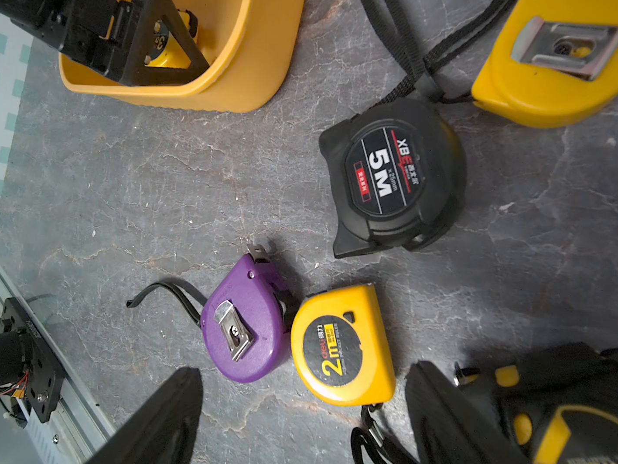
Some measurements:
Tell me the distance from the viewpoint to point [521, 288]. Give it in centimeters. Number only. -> 14.9
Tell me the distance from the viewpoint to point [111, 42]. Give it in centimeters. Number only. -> 19.1
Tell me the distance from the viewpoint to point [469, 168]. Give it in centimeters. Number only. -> 16.2
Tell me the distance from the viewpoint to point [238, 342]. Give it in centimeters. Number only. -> 19.5
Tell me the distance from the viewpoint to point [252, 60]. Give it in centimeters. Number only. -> 18.3
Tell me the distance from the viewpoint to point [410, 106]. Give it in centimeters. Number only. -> 13.6
